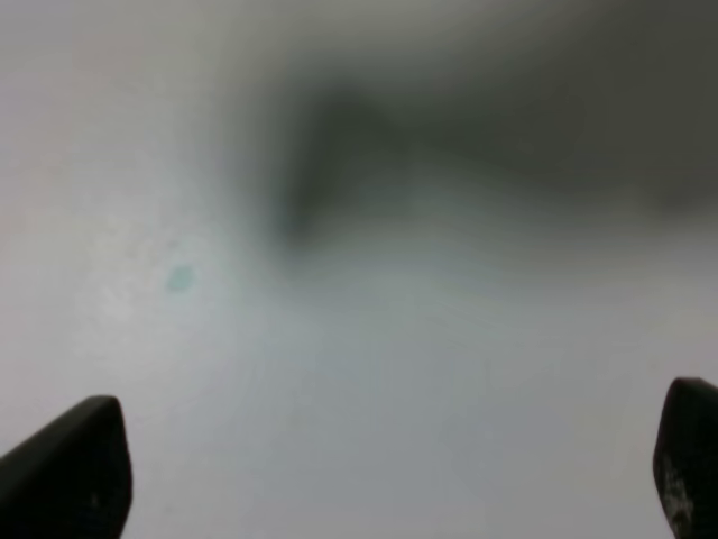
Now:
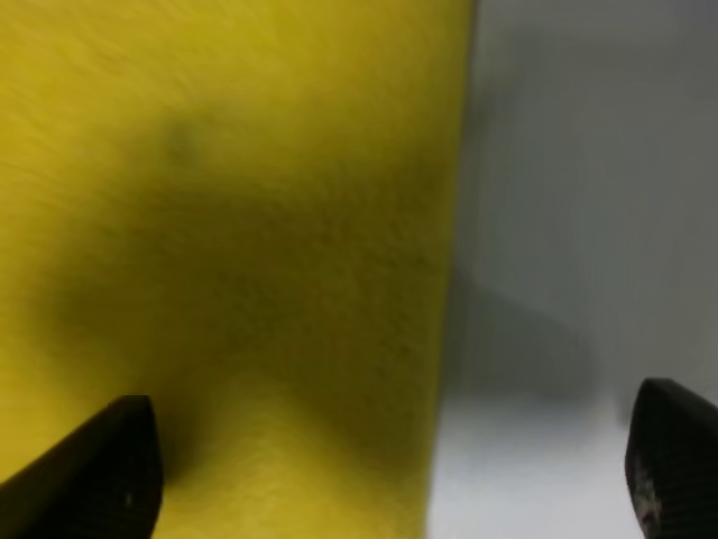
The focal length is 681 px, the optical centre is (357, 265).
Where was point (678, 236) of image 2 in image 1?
out of view
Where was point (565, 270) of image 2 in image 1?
out of view
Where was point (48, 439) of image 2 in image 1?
out of view
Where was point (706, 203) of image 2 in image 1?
out of view
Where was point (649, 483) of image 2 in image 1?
on the gripper
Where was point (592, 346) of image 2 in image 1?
out of view
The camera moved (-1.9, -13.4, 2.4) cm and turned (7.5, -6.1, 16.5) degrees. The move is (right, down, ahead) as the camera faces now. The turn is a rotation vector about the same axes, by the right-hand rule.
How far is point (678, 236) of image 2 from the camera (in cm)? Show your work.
In image 1: out of view, so can't triangulate
Estimated depth ~ 11.6 cm
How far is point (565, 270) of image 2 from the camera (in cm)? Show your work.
In image 1: out of view, so can't triangulate
Estimated depth ~ 11.8 cm
